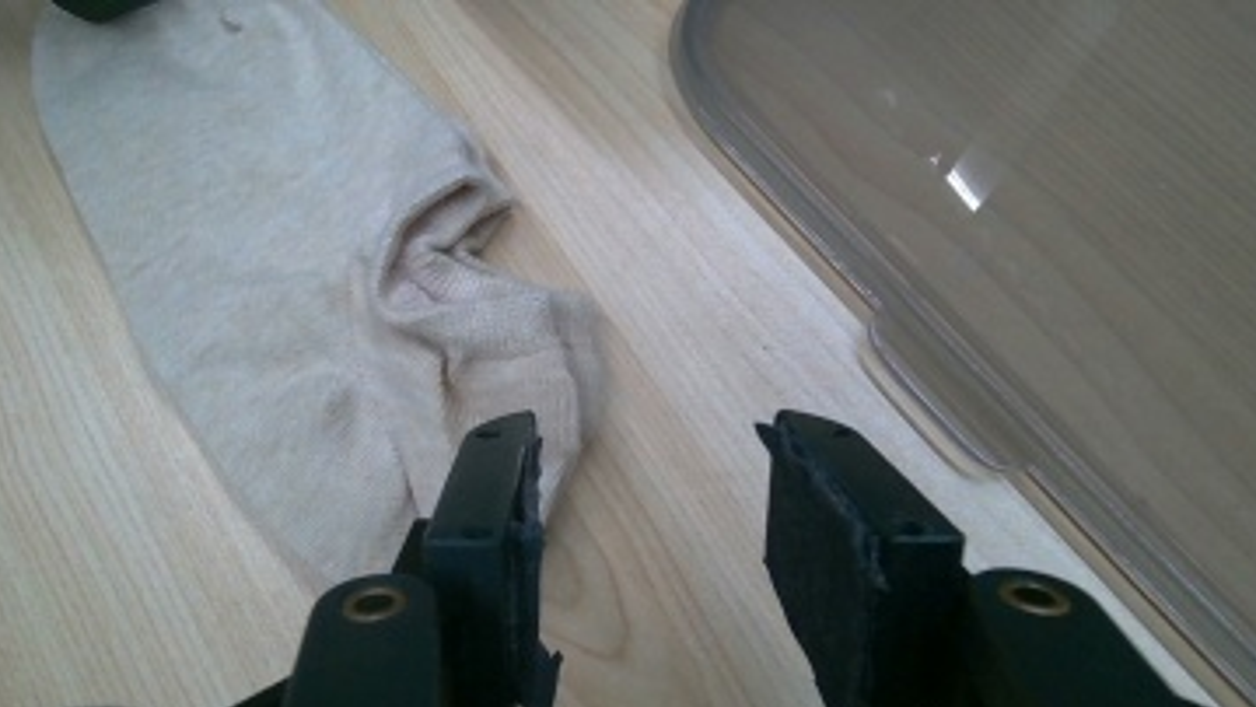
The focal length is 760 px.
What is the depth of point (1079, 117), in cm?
18.4
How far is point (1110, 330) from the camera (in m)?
0.167
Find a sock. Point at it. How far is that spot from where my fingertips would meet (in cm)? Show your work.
Where the fingertips would meet: at (650, 464), depth ≈ 11.2 cm
Sock: at (302, 264), depth ≈ 17.8 cm
Forward = object depth − fingertip depth = 17.8 − 11.2 = 6.6 cm
Right of the fingertips ≈ -7.6 cm
Down from the fingertips ≈ -4.3 cm
Straight-line distance = √(forward² + right² + down²) = √(6.6² + (-7.6)² + (-4.3)²) = 10.9 cm
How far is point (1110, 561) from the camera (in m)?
0.152
